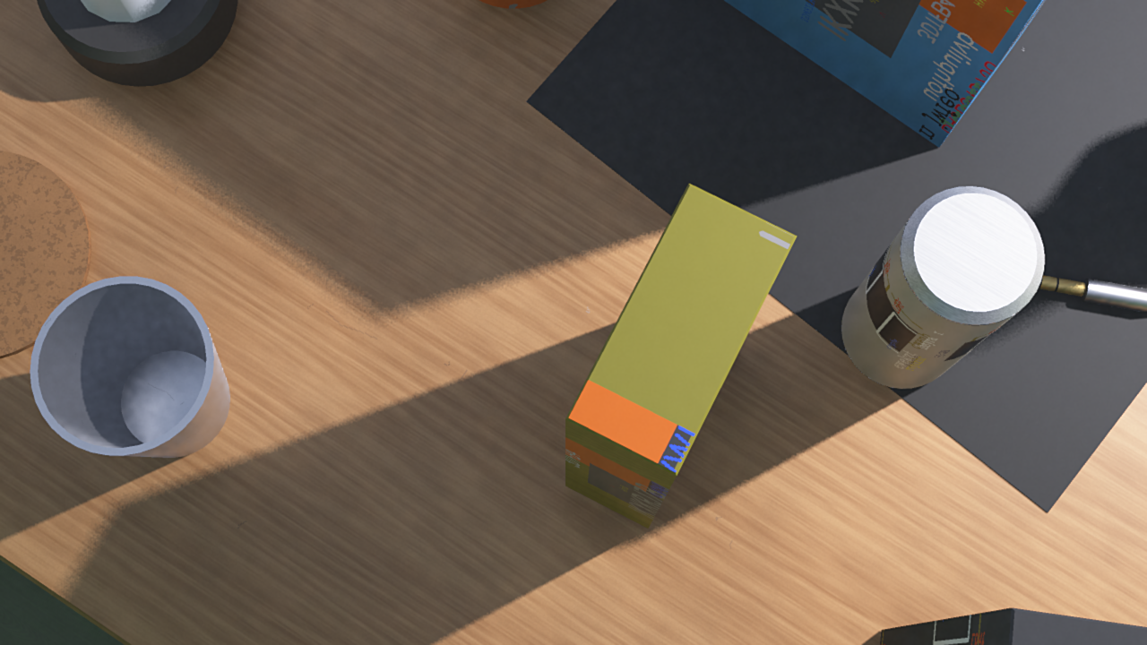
* **the cup at <130, 371> depth (from camera):** 686 mm.
* **the spot at pixel <984, 176> depth (from camera):** 714 mm.
* **the plug at <1099, 292> depth (from camera):** 691 mm.
* **the can at <943, 287> depth (from camera):** 563 mm.
* **the spot at pixel <919, 281> depth (from camera):** 565 mm.
* **the box at <670, 353> depth (from camera):** 512 mm.
